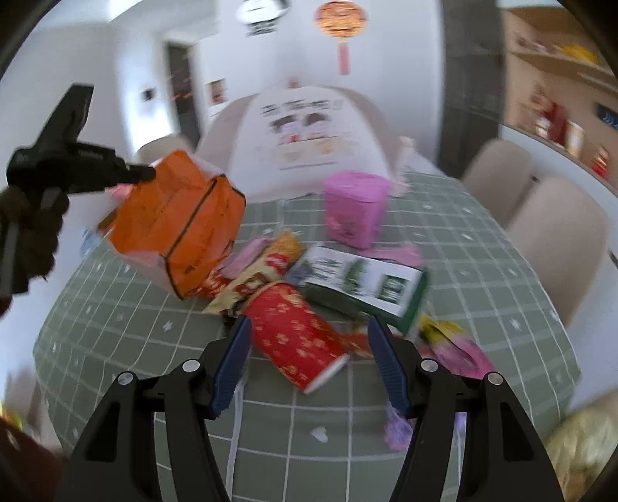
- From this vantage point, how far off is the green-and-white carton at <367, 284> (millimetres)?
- 236 millimetres.
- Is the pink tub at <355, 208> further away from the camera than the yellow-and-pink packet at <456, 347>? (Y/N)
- Y.
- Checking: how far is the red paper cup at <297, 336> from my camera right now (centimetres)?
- That's 18.1 centimetres.
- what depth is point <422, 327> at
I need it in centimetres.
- The depth is 21.7 centimetres.
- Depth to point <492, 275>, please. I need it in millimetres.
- Estimated at 281 millimetres.
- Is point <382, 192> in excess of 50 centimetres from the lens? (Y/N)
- N.
